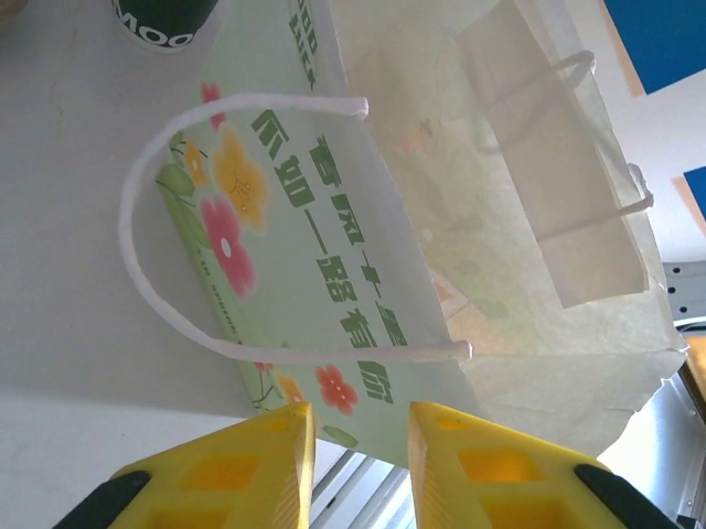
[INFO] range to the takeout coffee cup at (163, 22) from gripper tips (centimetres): 33.6
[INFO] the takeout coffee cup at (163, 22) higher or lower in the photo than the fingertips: higher
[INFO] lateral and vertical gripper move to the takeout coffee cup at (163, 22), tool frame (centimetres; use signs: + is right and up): [-14.3, 9.5]
